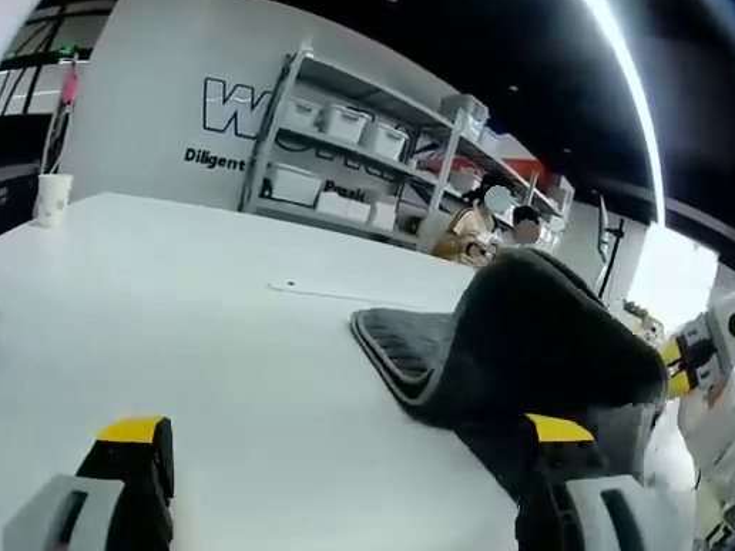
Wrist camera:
How far away does point (271, 504) sit from the point where this was shot? Answer: 0.104 m.
Relative to the camera, is point (217, 165) farther off than point (294, 399)? (yes/no) Answer: Yes.
i need the depth for point (479, 161) Answer: 3.275 m.
Point (217, 353) or point (465, 134): which one is farther away from the camera? Answer: Point (465, 134).
At what distance from the camera does point (164, 214) appear? Answer: 0.577 m.
Taking depth into account, what's the distance between point (465, 134) and point (271, 504)? Answer: 3.060 m.
